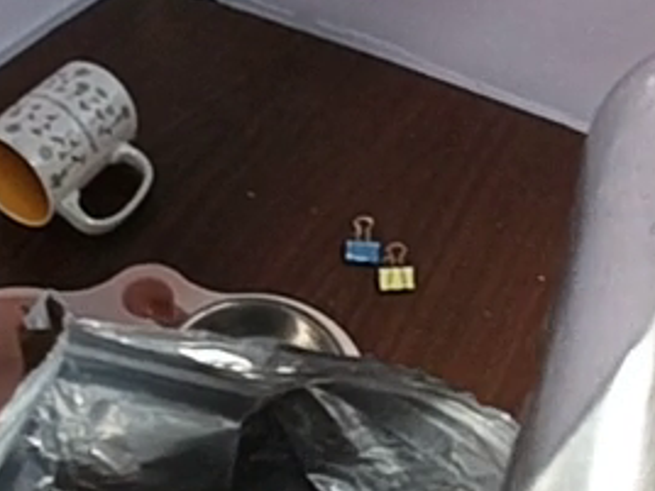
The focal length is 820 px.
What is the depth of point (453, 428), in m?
0.22
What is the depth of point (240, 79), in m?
0.81
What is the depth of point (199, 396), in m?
0.22
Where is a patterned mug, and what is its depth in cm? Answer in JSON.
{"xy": [57, 142], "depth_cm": 59.8}
